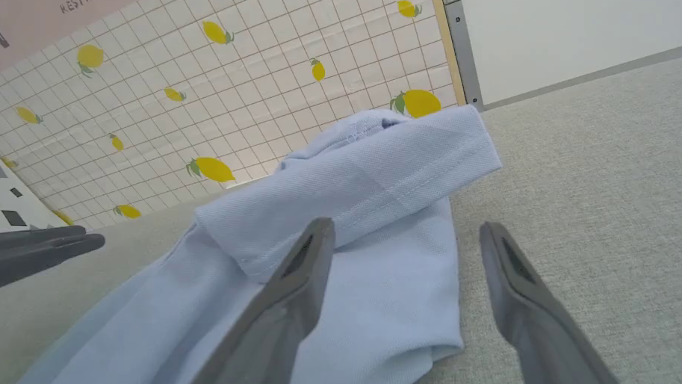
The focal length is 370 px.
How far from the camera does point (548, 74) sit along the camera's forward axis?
3.098 feet

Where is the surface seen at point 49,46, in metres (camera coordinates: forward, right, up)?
(0.938, -0.678, 0.340)

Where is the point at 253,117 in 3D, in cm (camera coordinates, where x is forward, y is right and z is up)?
(96.3, -21.4, 18.6)

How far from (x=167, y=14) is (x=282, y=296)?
0.945m

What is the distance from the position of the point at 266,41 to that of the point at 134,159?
52.8cm

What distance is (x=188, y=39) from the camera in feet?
2.880

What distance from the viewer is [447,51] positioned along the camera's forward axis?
79.2 cm

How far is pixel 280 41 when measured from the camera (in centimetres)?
84.6

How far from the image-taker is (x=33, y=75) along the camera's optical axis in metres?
0.988

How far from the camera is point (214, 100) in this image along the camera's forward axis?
0.954m

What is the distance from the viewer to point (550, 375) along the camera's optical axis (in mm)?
61

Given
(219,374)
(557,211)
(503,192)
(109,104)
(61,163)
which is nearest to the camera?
(219,374)

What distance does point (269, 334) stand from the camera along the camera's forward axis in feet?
0.245

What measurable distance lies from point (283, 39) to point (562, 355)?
879mm

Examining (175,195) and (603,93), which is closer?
(603,93)

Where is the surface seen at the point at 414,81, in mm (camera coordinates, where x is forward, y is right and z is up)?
(844, 172, 257)

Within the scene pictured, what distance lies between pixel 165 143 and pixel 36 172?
1.459 feet

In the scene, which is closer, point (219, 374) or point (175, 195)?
point (219, 374)

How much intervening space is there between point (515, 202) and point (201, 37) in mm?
848

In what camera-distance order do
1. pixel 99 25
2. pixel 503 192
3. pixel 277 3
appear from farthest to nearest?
pixel 99 25 > pixel 277 3 > pixel 503 192

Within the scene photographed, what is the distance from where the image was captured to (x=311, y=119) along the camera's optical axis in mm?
939

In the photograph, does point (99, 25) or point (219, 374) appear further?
point (99, 25)

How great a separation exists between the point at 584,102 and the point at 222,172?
94.2 centimetres
